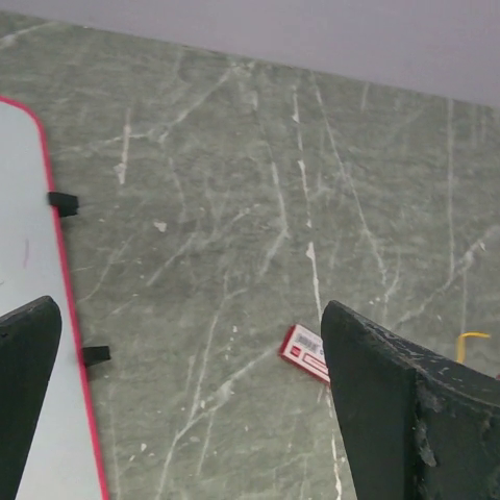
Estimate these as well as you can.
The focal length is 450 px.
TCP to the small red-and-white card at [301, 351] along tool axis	13 centimetres
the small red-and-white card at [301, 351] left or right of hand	right
